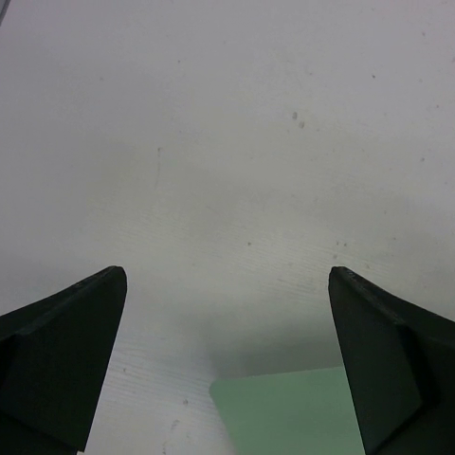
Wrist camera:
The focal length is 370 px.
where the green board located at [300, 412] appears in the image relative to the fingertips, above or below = Below
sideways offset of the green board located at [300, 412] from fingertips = Right 6.1 centimeters
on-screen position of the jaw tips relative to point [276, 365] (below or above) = Above
